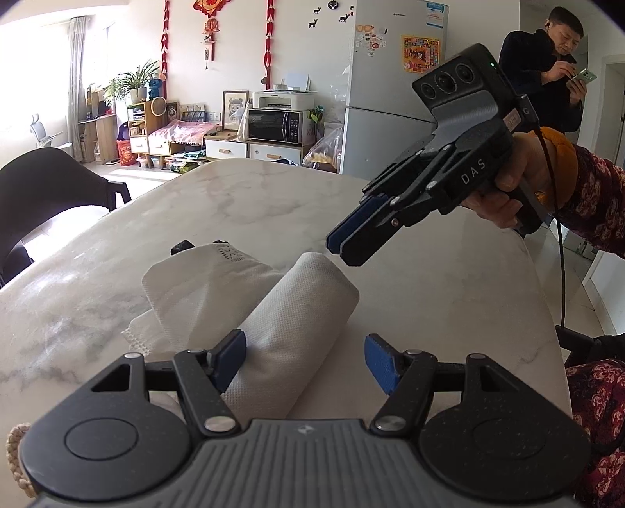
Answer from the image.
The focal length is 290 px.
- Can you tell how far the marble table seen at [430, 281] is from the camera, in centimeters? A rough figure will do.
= 26
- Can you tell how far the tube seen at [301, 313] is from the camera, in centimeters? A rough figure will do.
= 14
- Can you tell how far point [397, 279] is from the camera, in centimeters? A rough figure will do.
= 26
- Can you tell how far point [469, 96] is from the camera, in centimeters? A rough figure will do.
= 17
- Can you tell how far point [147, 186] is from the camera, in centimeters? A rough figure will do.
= 244
